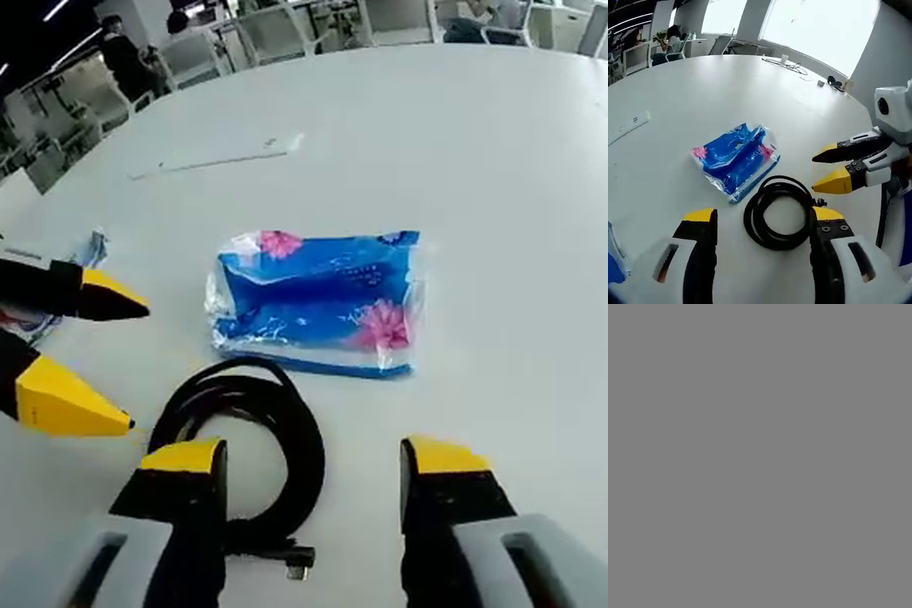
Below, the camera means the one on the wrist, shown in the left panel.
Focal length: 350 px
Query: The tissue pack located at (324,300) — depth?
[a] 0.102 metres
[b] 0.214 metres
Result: b
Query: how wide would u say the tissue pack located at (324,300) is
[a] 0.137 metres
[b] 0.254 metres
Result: a
